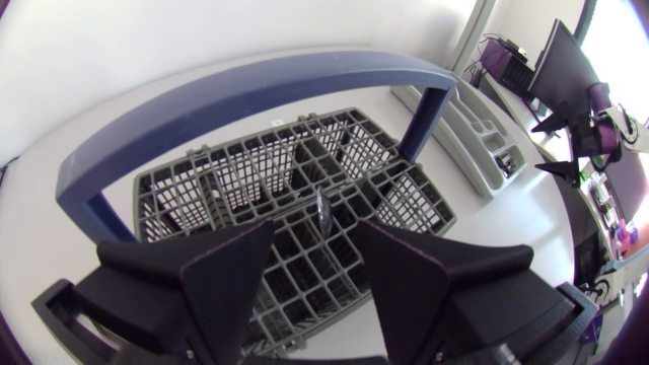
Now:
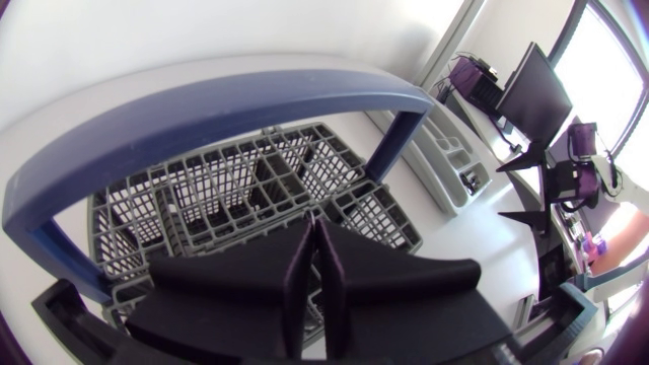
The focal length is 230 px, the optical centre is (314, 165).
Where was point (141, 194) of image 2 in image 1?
[185, 181]
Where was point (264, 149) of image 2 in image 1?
[301, 135]
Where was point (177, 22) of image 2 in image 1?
[205, 25]
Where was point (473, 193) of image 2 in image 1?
[508, 175]
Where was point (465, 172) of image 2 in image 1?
[501, 155]
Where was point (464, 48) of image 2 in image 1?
[492, 29]
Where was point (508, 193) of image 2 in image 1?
[546, 179]
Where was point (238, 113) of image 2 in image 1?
[275, 87]
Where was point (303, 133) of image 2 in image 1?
[338, 118]
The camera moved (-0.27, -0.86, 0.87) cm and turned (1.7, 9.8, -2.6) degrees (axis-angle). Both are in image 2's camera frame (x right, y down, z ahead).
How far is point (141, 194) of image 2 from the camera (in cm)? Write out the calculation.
Same point in image 1: (185, 181)
Lens distortion: too large to triangulate
Depth ≈ 11.8 cm
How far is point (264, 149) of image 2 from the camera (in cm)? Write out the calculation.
Same point in image 1: (301, 135)
Lens distortion: small
Without the rotation = (301, 135) rotated by (-1.7, -9.8, 2.6) degrees = (262, 140)
Parallax in y = 140 − 149 = -9 px, too small to triangulate
Depth ≈ 18.5 cm
